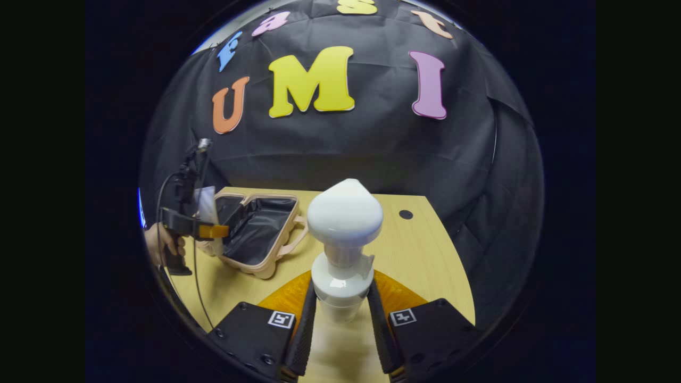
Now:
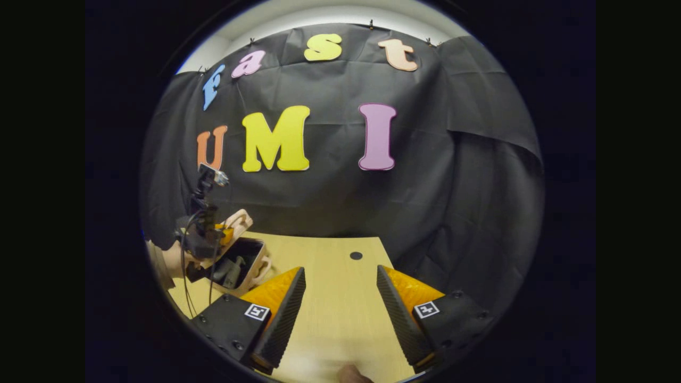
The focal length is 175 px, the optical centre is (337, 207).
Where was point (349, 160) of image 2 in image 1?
[402, 102]
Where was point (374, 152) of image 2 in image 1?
[427, 98]
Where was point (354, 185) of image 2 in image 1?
[404, 132]
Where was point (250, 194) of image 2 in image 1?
[277, 143]
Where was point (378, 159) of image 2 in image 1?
[431, 107]
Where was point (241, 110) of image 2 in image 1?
[267, 57]
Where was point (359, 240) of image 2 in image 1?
[407, 197]
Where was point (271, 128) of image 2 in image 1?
[306, 68]
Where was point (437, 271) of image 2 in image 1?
[474, 239]
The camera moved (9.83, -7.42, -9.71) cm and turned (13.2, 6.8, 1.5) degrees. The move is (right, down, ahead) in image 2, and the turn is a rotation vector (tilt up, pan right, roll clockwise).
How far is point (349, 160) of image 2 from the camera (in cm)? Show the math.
In image 1: (402, 102)
Lens distortion: too large to triangulate
Estimated depth ≈ 72.3 cm
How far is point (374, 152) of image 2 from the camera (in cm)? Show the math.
In image 1: (427, 98)
Lens distortion: too large to triangulate
Estimated depth ≈ 71.1 cm
